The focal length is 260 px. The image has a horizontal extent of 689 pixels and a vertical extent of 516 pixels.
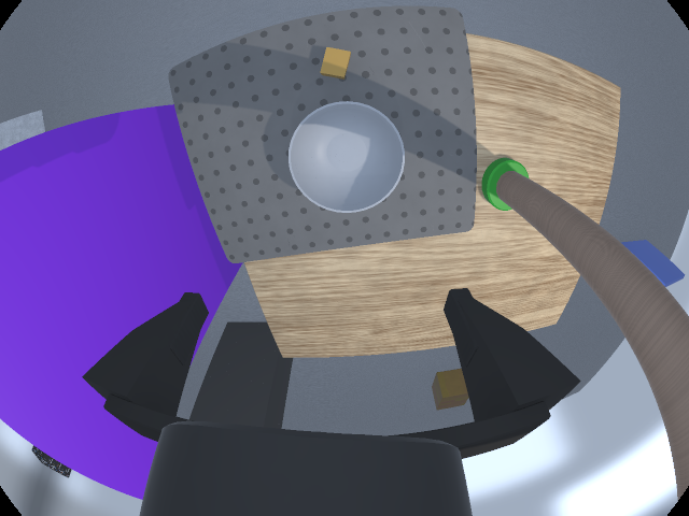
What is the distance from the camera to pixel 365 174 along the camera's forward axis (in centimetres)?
36.6

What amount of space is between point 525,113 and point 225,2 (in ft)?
4.526

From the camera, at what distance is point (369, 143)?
0.343 m

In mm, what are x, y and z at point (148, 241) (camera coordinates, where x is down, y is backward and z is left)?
(-42, -511, 491)

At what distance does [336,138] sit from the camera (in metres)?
0.341

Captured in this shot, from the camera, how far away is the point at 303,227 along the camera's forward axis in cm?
42.4

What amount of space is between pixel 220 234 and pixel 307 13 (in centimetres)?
111.6

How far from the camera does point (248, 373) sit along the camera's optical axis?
141.6cm

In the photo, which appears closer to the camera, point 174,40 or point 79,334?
point 79,334

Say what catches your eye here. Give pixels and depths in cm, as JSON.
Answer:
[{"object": "block", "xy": [335, 62], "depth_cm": 26.2}, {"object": "bowl", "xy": [346, 157], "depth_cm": 35.7}]

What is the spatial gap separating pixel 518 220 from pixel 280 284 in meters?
0.482

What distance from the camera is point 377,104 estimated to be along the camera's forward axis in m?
0.316

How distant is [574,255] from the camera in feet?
0.617

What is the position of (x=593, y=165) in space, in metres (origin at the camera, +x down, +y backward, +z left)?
(-0.193, -0.328, -0.517)

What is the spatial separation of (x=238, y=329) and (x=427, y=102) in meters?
1.858

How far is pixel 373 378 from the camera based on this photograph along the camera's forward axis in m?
2.220

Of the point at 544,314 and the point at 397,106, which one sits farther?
the point at 544,314

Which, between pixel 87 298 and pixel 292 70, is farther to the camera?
pixel 87 298
